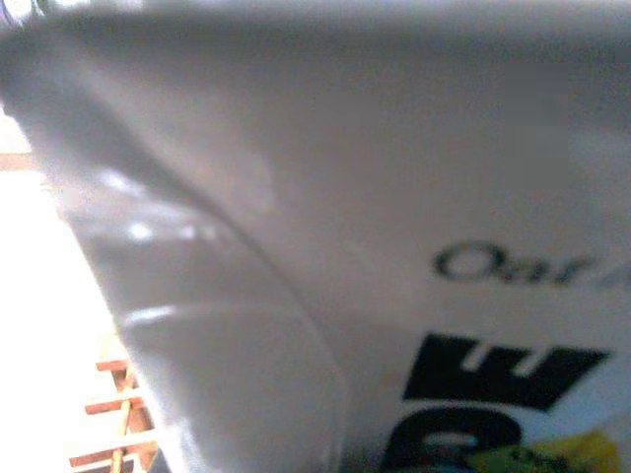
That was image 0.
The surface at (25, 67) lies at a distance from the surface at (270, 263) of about 6 centimetres.
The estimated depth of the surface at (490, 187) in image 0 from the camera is 5 centimetres.
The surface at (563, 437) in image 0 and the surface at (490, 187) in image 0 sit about 4 centimetres from each other.
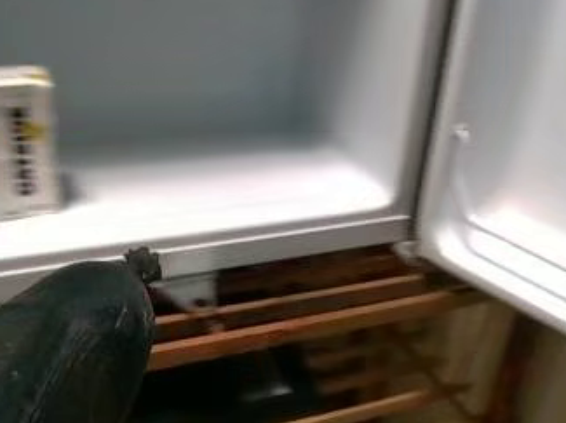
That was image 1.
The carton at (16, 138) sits 45 centimetres from the camera.
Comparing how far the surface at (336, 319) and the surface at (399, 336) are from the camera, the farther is the surface at (399, 336).
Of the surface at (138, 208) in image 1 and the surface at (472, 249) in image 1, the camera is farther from the surface at (138, 208) in image 1.
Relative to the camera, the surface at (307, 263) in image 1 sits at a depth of 53 centimetres.
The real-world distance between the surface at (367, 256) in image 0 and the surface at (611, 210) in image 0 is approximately 3 centimetres.
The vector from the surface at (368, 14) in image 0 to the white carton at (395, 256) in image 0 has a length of 3 centimetres.
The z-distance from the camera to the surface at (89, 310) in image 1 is 8 centimetres.
